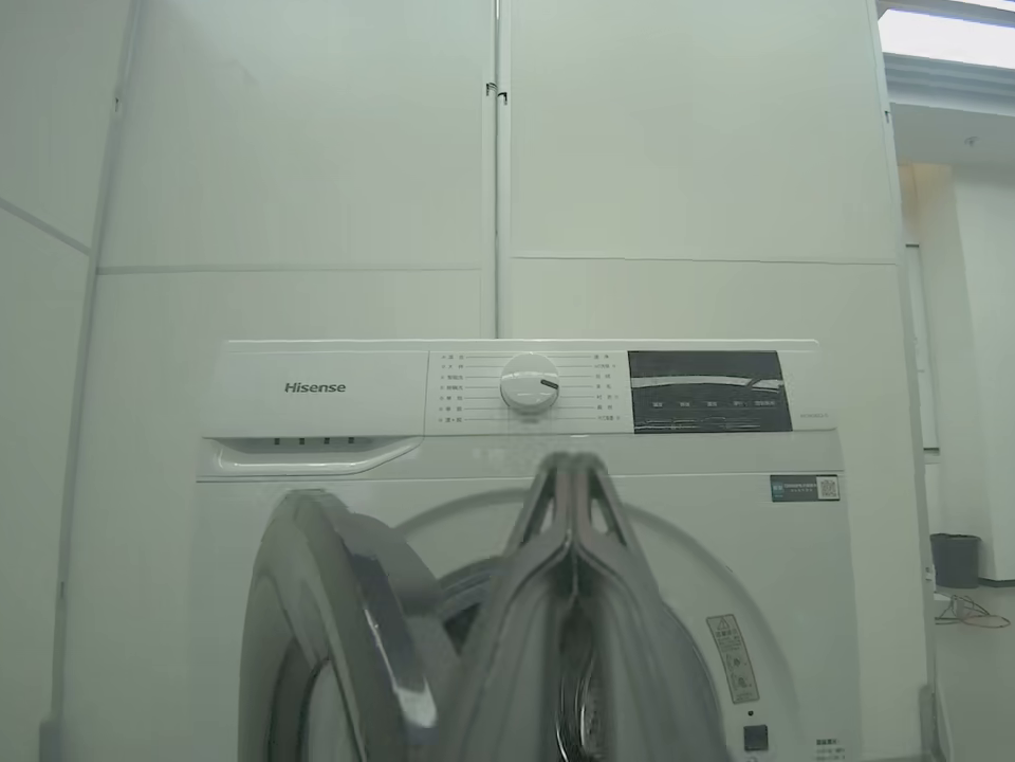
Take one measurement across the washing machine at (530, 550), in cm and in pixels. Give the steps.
Actual size ≈ 59.2 cm
Opposite edges: (191, 550), (849, 550)
Size in pixels = 849 - 191 = 658 px
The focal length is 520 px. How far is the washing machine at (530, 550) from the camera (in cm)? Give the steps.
Depth = focal length × actual size / size in pixels = 520 × 59.2 / 658 = 46.8 cm
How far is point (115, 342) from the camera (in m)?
1.052
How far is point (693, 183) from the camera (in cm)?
109.7
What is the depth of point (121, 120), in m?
1.073
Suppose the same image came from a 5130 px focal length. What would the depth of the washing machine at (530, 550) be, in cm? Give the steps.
Depth = focal length × actual size / size in pixels = 5130 × 59.2 / 658 = 461.5 cm
